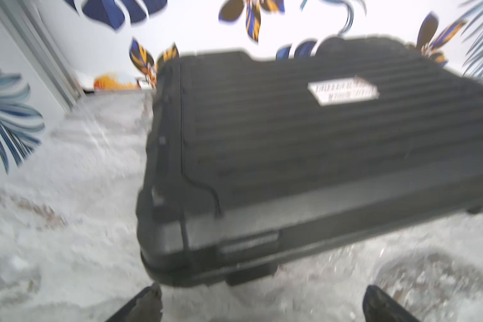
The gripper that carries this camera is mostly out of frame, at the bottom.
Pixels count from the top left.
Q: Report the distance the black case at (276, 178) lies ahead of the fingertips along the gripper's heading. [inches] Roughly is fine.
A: 3 in
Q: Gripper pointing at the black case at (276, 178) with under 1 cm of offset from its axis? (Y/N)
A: N
